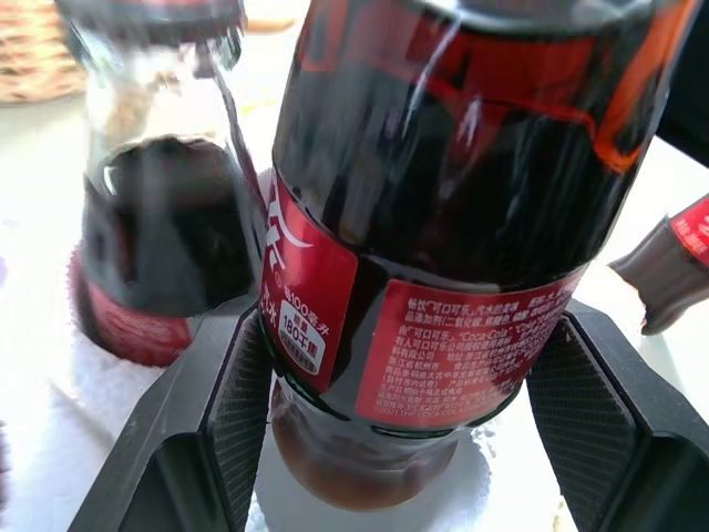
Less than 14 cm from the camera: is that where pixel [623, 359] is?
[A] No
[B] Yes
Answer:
B
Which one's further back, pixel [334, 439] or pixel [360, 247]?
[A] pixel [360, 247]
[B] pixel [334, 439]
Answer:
B
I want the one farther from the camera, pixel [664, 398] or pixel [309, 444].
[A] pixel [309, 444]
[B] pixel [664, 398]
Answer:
A
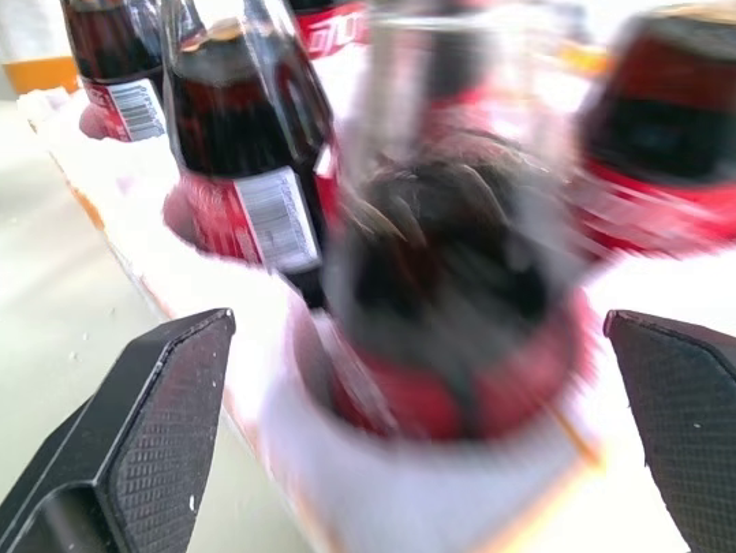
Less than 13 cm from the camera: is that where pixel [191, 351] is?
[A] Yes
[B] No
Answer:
A
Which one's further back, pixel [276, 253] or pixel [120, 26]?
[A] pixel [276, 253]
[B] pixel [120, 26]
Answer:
B
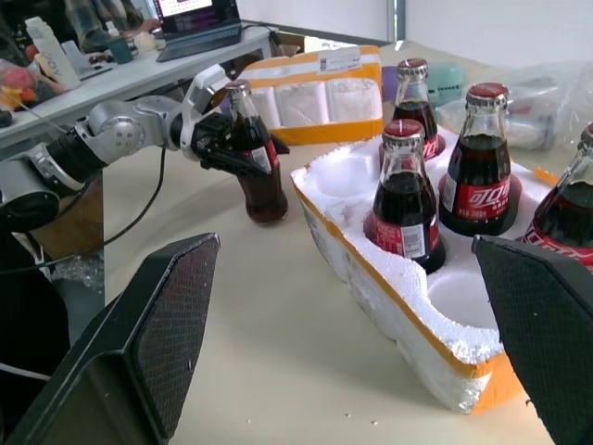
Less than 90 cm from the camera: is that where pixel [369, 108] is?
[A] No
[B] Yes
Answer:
B
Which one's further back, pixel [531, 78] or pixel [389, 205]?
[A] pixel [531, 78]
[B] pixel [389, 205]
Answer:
A
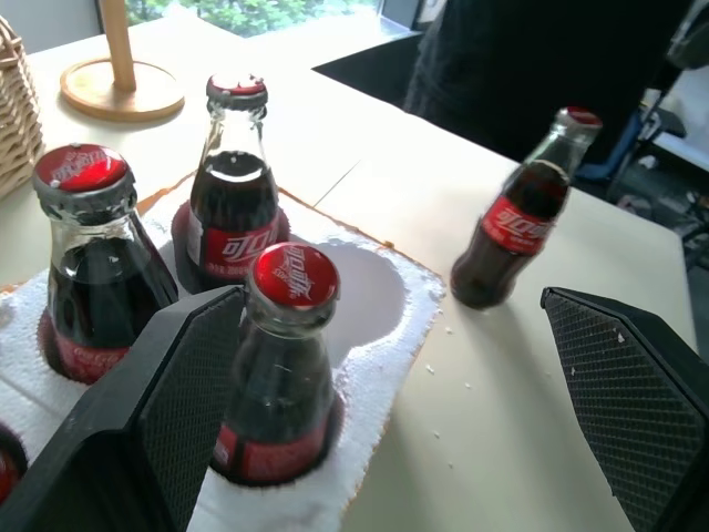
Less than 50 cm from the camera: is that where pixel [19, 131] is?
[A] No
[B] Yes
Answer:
B
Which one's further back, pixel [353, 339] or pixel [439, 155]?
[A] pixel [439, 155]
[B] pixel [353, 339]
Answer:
A
